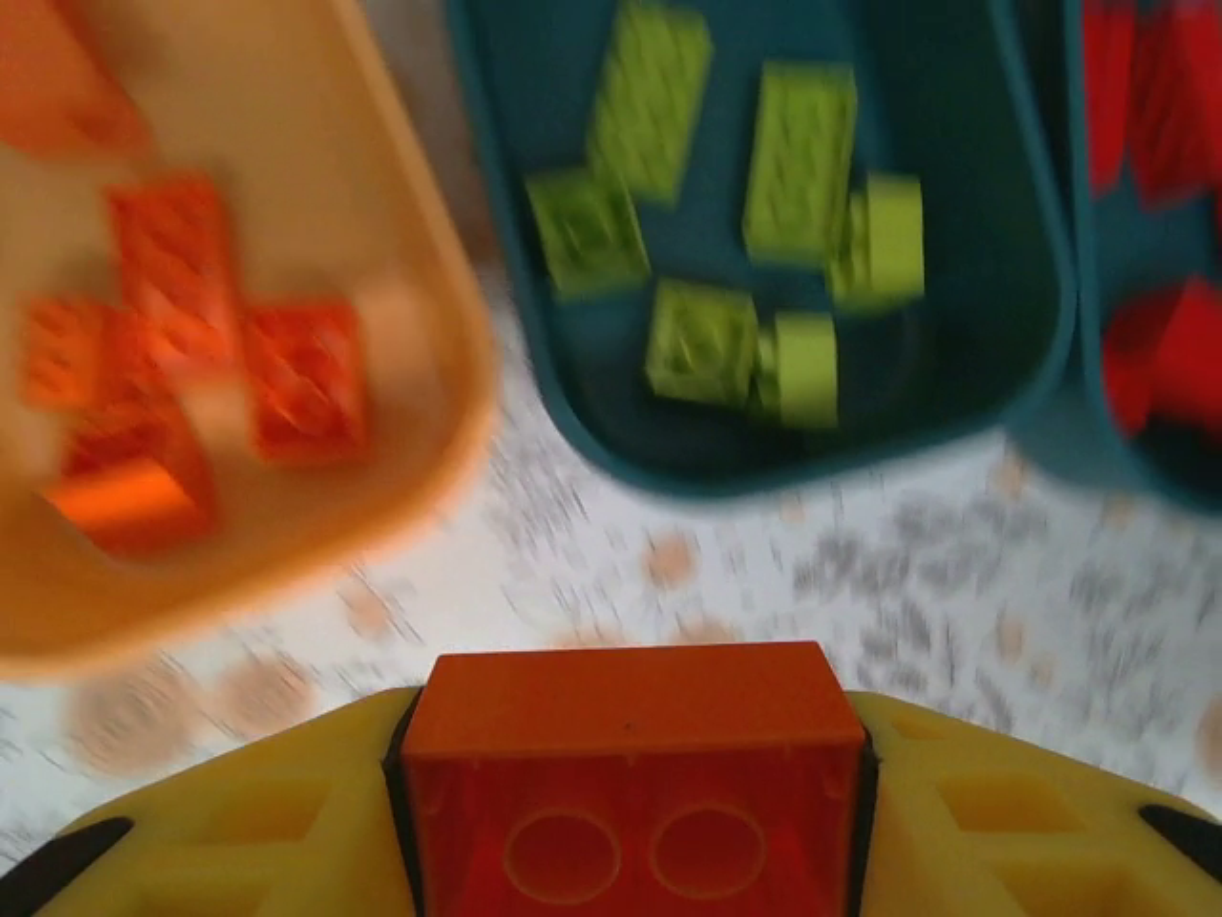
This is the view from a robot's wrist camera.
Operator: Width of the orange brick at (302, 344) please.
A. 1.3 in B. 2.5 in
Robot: A
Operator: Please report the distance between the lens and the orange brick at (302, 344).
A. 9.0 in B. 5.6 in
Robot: A
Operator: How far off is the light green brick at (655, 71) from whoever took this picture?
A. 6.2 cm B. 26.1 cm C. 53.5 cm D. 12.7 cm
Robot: B
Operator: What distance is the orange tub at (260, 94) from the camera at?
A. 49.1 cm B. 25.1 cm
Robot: B
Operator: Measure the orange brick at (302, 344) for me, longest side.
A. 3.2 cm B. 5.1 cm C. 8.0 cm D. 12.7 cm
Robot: B
